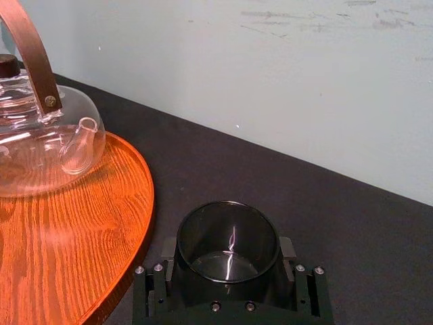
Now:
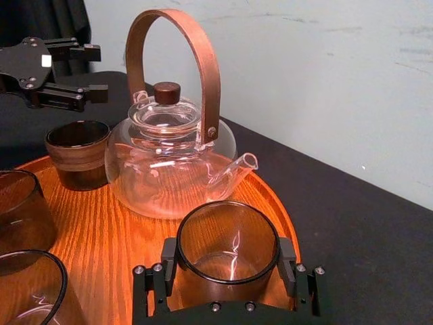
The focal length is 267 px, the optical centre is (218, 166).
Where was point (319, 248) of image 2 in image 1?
[182, 201]
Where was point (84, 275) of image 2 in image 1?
out of view
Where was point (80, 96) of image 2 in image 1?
out of view
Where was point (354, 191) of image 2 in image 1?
[226, 148]
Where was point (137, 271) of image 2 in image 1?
on the gripper
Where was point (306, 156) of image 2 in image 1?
[189, 122]
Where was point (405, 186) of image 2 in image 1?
[269, 138]
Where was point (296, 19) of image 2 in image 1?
out of view
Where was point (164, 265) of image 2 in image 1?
on the gripper
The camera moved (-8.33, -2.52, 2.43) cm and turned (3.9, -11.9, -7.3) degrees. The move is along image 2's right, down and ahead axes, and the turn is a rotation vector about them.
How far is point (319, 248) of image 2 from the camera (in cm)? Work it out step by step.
Same point in image 1: (182, 201)
Lens distortion: small
With the camera's turn undone = (182, 201) rotated by (-3.9, 11.9, 7.3) degrees = (232, 218)
Shift in x = 232 - 319 = -87 px
Pixels from centre = 232 - 218 = 14 px
Depth = (focal length * move right - pixels from centre * move ahead) / shift = (267 * (-8.33) - 14 * 2.43) / (-87) = (-2224.11 - 34.02) / (-87) = -2258.13 / (-87) = 26.0 cm
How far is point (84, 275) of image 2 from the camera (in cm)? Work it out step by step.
Same point in image 1: out of view, so can't triangulate
Depth by eye: about 21.8 cm
